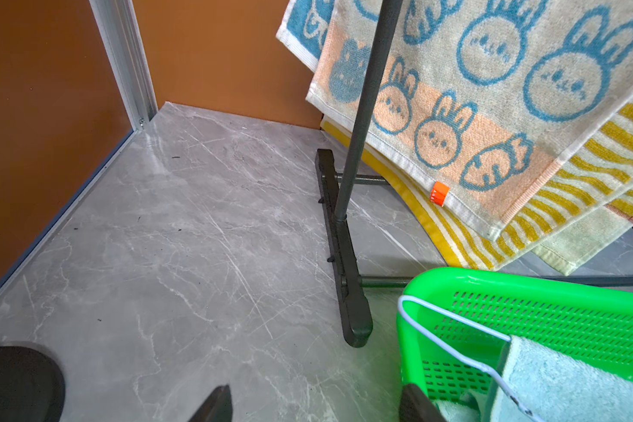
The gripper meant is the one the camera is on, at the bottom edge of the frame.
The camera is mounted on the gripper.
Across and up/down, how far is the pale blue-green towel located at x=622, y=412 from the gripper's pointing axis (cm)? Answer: It's 21.2 cm to the right and 10.6 cm down.
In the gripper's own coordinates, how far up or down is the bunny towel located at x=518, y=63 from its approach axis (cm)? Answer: In the gripper's frame, the vertical correction needed to align with the bunny towel located at x=518, y=63 is 9.8 cm up.
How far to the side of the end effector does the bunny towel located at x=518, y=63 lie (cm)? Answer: 15.4 cm to the right or so.
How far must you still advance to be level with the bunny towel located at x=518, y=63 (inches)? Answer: Close to 7.6 in.
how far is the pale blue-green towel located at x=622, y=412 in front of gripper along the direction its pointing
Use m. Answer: Still 0.067 m.
